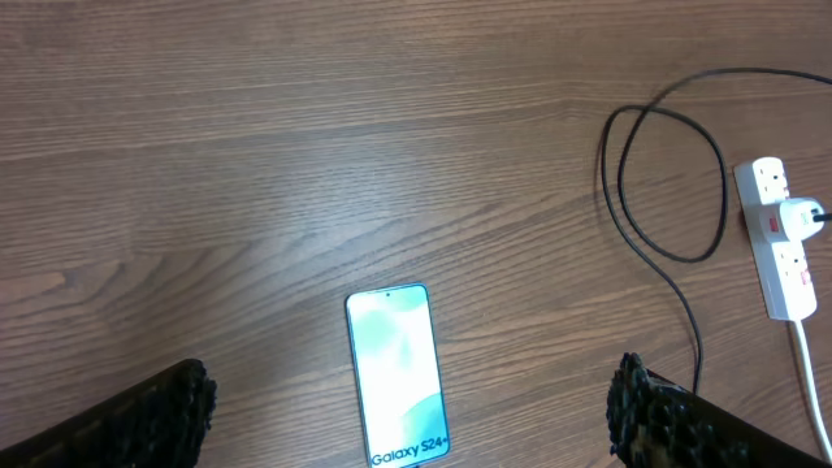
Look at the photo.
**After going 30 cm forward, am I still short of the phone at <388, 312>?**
No

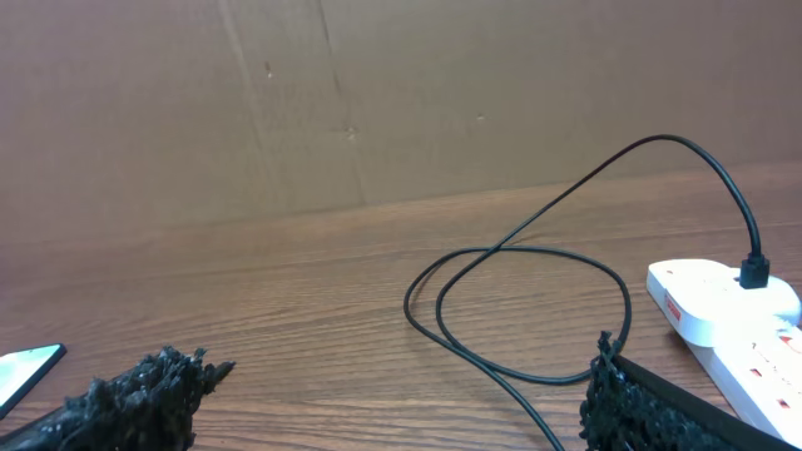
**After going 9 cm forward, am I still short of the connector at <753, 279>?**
Yes

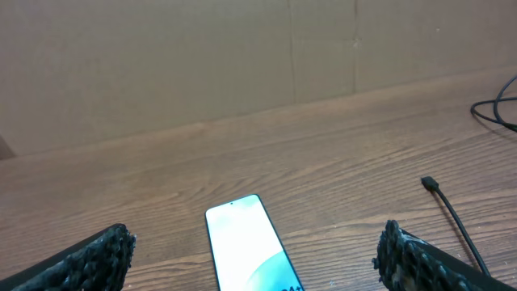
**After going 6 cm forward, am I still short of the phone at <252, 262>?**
Yes

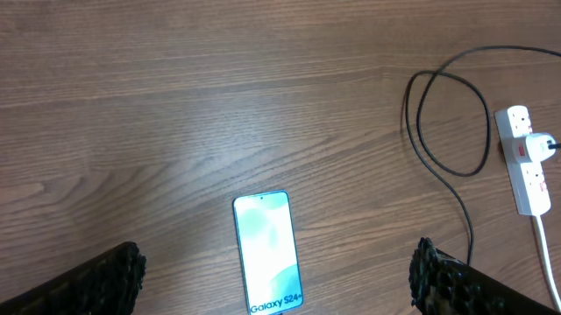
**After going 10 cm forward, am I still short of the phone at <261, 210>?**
Yes

